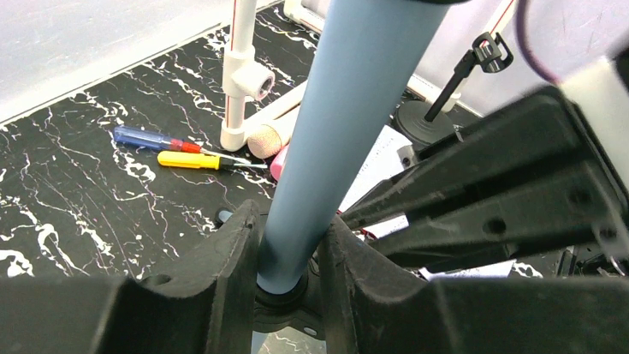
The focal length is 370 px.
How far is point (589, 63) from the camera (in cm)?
61.2
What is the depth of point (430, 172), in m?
0.17
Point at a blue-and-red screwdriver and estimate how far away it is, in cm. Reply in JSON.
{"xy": [158, 141], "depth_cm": 50.7}
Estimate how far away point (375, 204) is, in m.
0.17
